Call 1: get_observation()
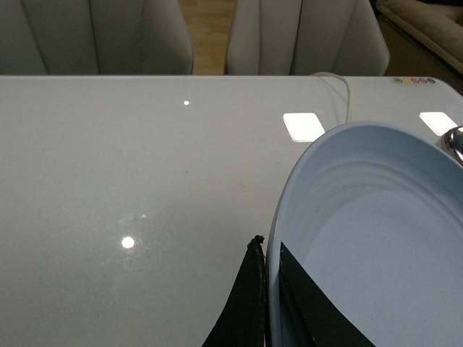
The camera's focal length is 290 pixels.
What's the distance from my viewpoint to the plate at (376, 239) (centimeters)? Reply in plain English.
The depth of the plate at (376, 239) is 15 cm.

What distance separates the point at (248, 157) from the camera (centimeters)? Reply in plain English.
The point at (248, 157) appears at a camera distance of 50 cm.

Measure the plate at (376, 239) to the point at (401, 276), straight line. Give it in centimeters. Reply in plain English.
Straight-line distance, the plate at (376, 239) to the point at (401, 276): 2 cm.

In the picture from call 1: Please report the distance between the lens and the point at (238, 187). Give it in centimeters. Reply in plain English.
The depth of the point at (238, 187) is 45 cm.

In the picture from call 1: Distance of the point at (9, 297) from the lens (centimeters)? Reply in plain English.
The depth of the point at (9, 297) is 31 cm.

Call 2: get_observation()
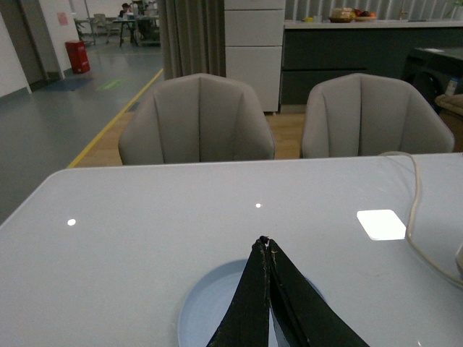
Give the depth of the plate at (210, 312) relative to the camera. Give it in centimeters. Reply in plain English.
From where the picture was taken, the plate at (210, 312) is about 40 cm away.

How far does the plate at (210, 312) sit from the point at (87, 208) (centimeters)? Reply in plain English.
The point at (87, 208) and the plate at (210, 312) are 38 cm apart.

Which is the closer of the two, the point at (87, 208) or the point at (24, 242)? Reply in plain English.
In the comparison between the point at (87, 208) and the point at (24, 242), the closer to the camera is the point at (24, 242).

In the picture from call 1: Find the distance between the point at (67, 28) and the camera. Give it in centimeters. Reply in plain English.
The depth of the point at (67, 28) is 68 cm.

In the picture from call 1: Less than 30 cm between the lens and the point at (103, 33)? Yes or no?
no

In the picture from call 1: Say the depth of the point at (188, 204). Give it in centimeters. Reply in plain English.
The depth of the point at (188, 204) is 42 cm.

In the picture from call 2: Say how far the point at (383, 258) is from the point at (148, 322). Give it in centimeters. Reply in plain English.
The real-world distance between the point at (383, 258) and the point at (148, 322) is approximately 39 cm.

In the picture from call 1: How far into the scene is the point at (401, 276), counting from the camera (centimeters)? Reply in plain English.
From the look of it, the point at (401, 276) is 14 cm from the camera.

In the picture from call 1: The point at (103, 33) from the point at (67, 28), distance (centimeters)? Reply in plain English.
Going straight from the point at (103, 33) to the point at (67, 28) covers 8 cm.

